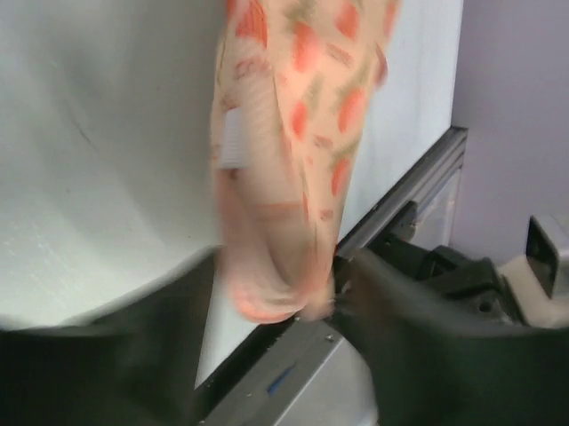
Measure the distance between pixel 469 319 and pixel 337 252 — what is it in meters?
0.35

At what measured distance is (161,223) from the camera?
0.21 metres

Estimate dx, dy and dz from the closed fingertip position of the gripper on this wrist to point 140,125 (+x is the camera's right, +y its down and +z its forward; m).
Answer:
(-0.077, -0.062, 0.037)

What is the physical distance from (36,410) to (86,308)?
0.17 metres

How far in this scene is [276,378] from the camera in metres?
0.37

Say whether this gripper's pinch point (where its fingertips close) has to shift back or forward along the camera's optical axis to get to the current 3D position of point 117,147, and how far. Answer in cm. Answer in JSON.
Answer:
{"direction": "forward", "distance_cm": 3.1}

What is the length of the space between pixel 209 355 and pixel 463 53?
1.837 ft

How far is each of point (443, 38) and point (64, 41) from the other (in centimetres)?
43.9

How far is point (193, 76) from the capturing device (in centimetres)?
20.0

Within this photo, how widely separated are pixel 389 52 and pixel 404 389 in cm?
34.4

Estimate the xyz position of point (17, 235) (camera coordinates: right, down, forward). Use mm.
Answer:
(-125, 13, 159)

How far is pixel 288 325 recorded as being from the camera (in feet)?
1.19

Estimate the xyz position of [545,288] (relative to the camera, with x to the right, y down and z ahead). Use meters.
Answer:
(0.160, 0.051, 0.211)

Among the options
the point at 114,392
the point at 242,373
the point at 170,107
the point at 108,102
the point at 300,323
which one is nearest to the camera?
the point at 114,392

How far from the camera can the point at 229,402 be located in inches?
12.76

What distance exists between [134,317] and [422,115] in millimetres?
467

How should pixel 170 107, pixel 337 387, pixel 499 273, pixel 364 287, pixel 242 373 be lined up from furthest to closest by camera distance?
pixel 337 387 → pixel 242 373 → pixel 499 273 → pixel 170 107 → pixel 364 287

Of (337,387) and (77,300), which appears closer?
(77,300)

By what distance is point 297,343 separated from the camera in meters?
0.39

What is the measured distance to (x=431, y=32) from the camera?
41.2cm

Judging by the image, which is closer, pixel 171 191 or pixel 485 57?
pixel 171 191

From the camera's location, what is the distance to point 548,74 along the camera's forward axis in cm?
49.3

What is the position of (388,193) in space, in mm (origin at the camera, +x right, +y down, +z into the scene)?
(136, -19, 468)

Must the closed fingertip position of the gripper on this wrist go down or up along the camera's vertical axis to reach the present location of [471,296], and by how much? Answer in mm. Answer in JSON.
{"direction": "down", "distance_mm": 43}

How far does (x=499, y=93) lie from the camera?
54.6 cm

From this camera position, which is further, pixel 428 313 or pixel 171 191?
pixel 171 191

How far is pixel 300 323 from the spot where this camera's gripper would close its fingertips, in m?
0.25
